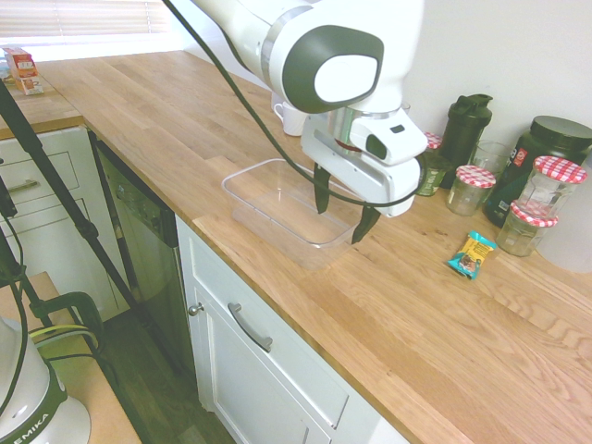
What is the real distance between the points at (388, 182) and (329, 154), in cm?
11.3
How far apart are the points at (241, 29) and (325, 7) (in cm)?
10.1
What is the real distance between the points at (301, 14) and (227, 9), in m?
0.088
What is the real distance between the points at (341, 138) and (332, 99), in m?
0.099
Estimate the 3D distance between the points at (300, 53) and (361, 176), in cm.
19.7
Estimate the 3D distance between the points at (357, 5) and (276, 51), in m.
0.087
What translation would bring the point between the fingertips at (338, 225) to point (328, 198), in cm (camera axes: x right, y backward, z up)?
-1.4, -0.9, 4.5
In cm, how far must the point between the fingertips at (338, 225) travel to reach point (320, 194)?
5.8
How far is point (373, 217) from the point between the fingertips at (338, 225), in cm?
8.3
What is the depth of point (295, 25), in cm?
33.3
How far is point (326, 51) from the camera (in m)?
0.323
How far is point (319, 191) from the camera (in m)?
0.583
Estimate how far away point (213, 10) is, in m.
0.372
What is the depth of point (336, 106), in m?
0.361
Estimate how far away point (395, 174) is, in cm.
42.3
